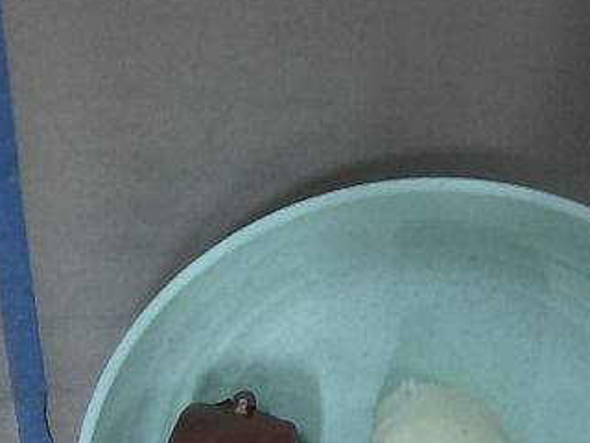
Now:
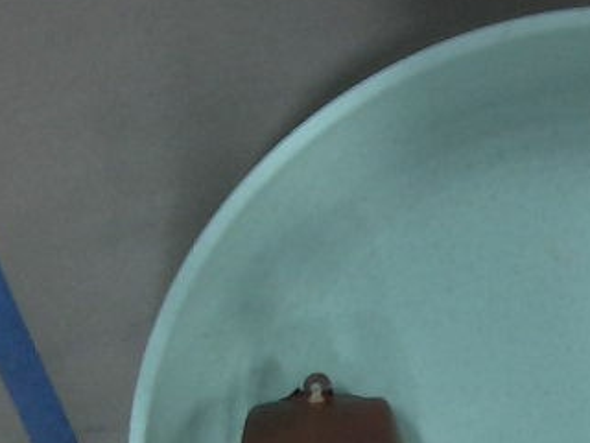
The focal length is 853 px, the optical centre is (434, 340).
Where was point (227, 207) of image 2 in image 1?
[209, 254]
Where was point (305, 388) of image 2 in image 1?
[234, 400]
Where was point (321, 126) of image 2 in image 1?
[293, 215]
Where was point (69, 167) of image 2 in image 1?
[102, 187]
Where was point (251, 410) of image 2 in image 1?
[188, 406]
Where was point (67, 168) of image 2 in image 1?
[100, 188]
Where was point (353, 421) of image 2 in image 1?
[262, 435]
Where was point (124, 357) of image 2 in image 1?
[103, 339]
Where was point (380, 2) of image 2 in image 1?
[366, 131]
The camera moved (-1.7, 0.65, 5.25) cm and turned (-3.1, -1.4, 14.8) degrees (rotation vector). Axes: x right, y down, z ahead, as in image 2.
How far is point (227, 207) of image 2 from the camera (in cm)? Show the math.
In image 1: (209, 254)
Lens distortion: small
With the camera's turn undone = (209, 254) rotated by (3.1, 1.4, -14.8) degrees = (209, 266)
Parallax in y = 266 - 207 = 59 px
Pixels from centre = 266 - 340 = -74 px
Depth = (focal length * move down - pixels from centre * move ahead) / parallax = (853 * 0.65 - (-74) * 5.25) / 59 = (554.45 - (-388.5)) / 59 = 942.95 / 59 = 16.0 cm
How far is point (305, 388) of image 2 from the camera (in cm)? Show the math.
In image 1: (234, 400)
Lens distortion: small
With the camera's turn undone = (234, 400) rotated by (3.1, 1.4, -14.8) degrees = (272, 400)
Parallax in x = 272 - 305 = -33 px
Pixels from centre = 272 - 434 = -162 px
Depth = (focal length * move right - pixels from centre * move ahead) / parallax = (853 * (-1.7) - (-162) * 5.25) / (-33) = (-1450.1 - (-850.5)) / (-33) = -599.6 / (-33) = 18.2 cm
